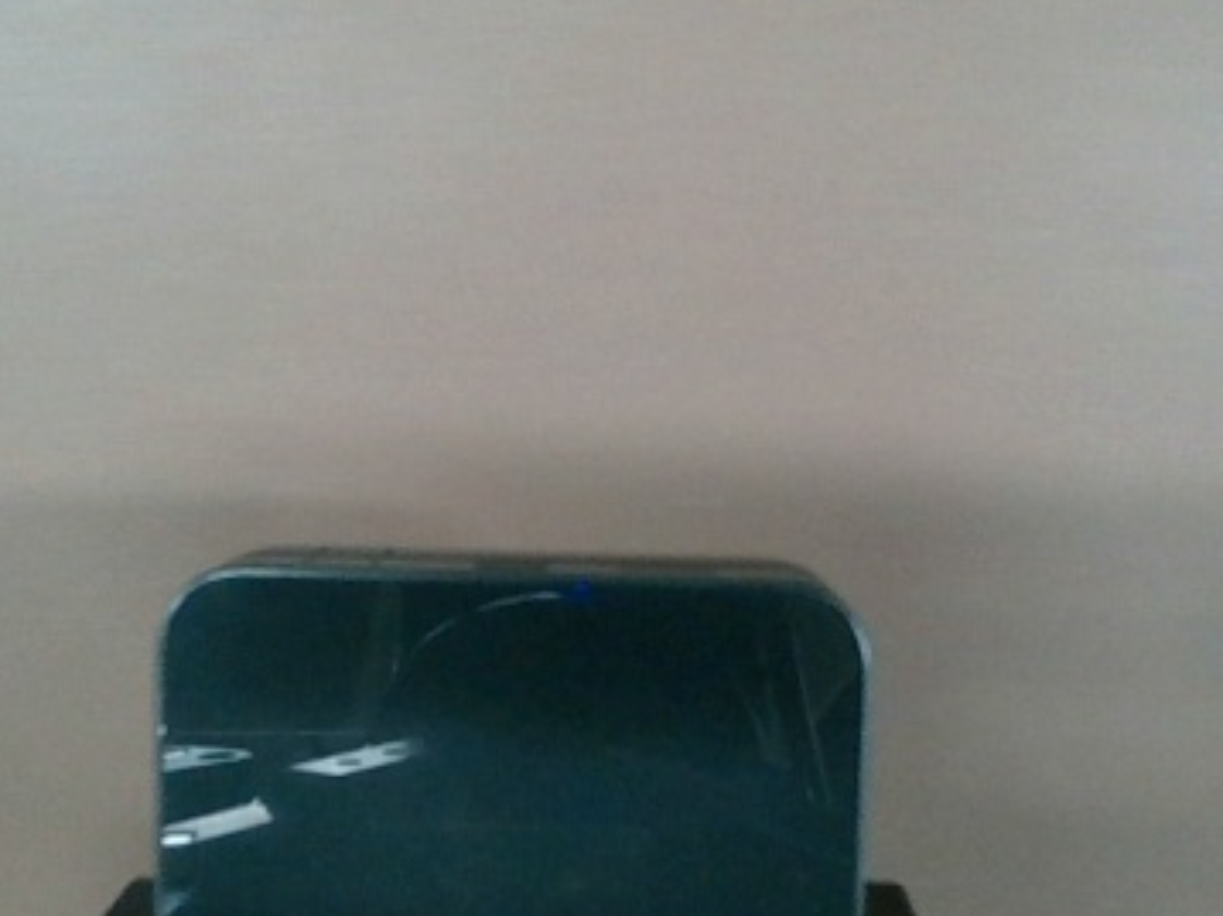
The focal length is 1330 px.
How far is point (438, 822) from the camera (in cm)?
13.6
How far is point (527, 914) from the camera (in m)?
0.137
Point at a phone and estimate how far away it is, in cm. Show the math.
Pixel: (510, 822)
Opposite edges: (158, 909), (859, 909)
Size in pixels = 859 - 158 = 701 px
Physical size: about 7.3 cm
Distance from the camera = focal length * physical size / size in pixels = 1330 * 7.3 / 701 = 13.9 cm
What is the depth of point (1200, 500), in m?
0.224
